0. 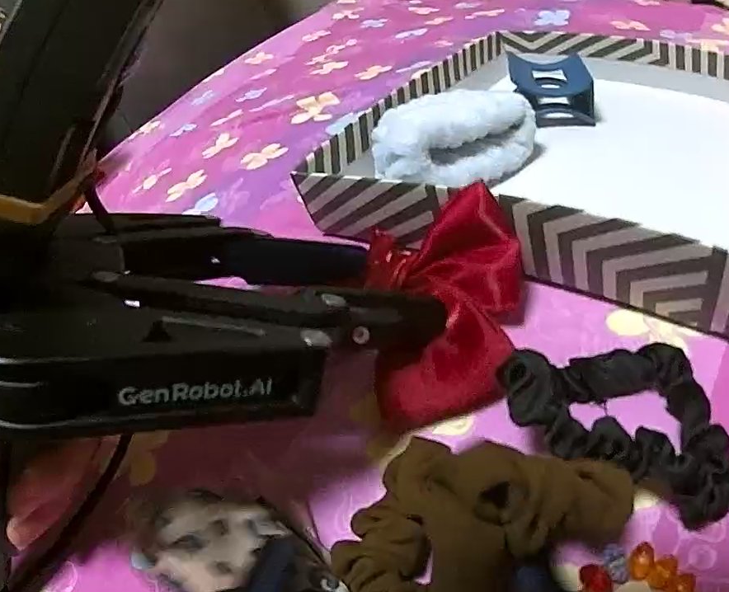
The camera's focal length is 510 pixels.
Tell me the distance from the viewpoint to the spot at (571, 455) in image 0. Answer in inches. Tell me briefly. About 4.5 inches.
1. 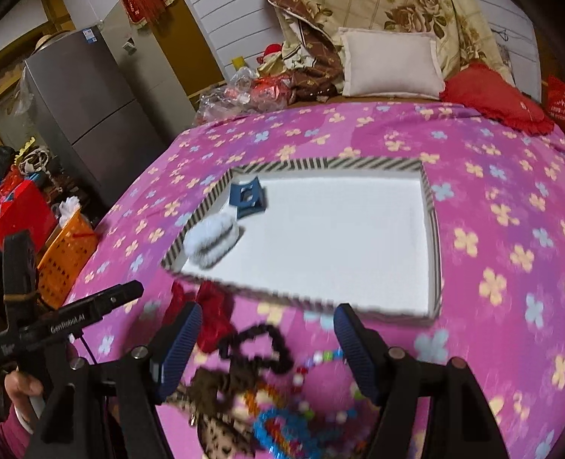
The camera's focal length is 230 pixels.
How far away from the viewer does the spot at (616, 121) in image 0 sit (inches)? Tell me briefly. Roughly 10.3 inches from the viewpoint.
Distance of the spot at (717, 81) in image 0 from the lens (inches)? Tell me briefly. Close to 9.9 inches.
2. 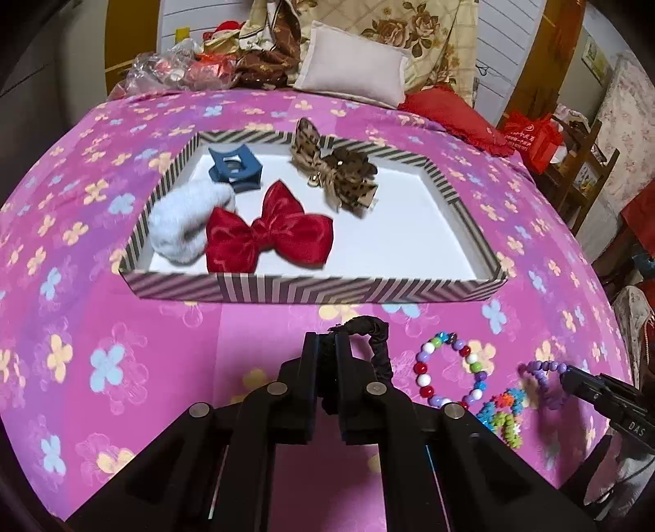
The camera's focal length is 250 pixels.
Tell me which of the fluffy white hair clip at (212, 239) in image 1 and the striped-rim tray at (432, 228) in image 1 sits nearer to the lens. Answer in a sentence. The nearer one is the striped-rim tray.
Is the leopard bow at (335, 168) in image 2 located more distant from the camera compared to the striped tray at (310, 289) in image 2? yes
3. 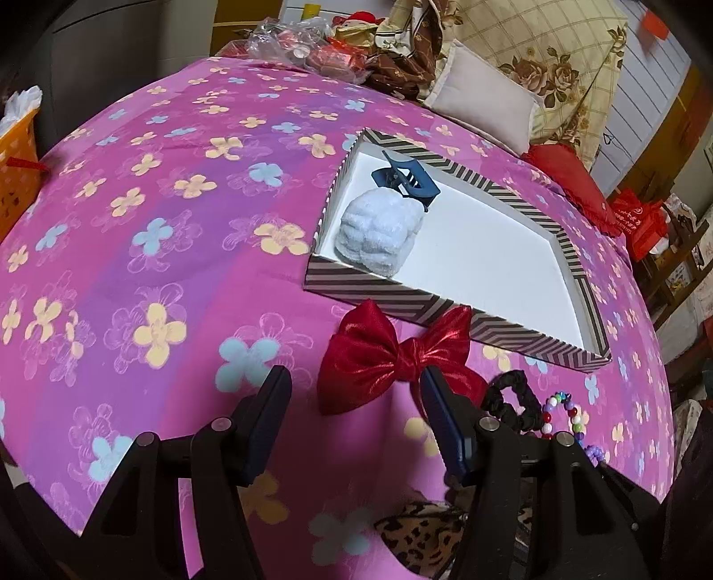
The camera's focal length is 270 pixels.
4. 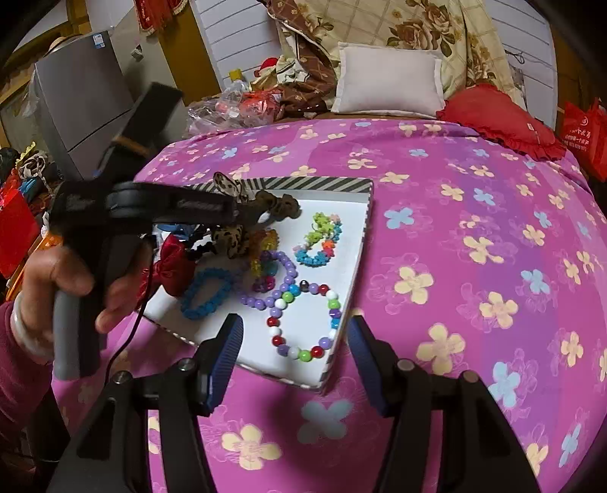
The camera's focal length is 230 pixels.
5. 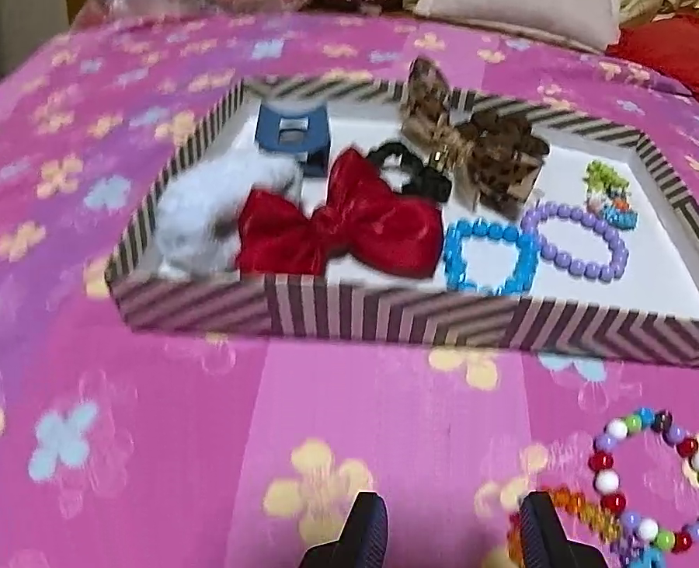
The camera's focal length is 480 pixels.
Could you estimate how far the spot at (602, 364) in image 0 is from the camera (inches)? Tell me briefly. Roughly 5.3 inches from the viewpoint.
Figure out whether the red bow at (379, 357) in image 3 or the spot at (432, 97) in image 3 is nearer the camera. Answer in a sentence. The closer one is the red bow at (379, 357) in image 3.
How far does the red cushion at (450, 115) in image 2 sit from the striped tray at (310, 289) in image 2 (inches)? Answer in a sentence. I'd say 31.9 inches.
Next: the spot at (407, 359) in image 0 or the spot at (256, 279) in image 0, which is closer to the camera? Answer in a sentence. The spot at (407, 359) in image 0 is closer.
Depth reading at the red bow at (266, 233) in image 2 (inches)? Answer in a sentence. It's about 7.7 inches away.
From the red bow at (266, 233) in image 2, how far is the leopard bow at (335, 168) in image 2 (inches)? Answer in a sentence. They're about 5.2 inches apart.
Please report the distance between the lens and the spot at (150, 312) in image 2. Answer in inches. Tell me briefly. Maybe 6.2 inches.
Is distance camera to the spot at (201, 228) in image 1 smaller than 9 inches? no
